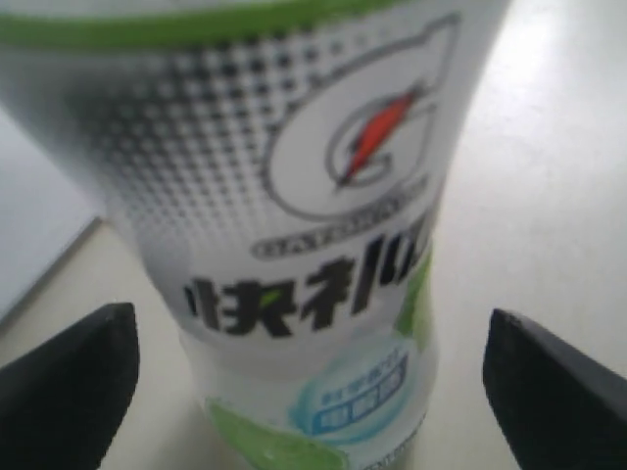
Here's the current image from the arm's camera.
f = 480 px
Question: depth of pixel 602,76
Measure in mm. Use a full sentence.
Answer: The z-distance from the camera to pixel 602,76 is 254 millimeters.

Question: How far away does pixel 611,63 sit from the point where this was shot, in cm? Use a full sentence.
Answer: The distance from the camera to pixel 611,63 is 26.1 centimeters.

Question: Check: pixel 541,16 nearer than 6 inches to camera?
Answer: no

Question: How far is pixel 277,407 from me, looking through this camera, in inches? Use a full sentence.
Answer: The estimated depth of pixel 277,407 from the camera is 3.8 inches.

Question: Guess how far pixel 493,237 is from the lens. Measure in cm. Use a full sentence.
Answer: In this image, the depth of pixel 493,237 is roughly 19.1 centimeters.

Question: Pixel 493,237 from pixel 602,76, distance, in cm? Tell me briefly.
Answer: Straight-line distance, pixel 493,237 to pixel 602,76: 13.0 centimeters.

